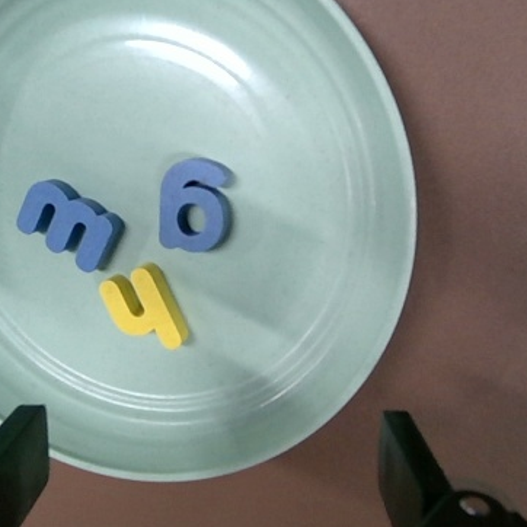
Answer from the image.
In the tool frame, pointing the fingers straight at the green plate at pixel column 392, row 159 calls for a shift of 5.2cm to the right and 8.1cm up.
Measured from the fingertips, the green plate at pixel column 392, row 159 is 9.7cm away.
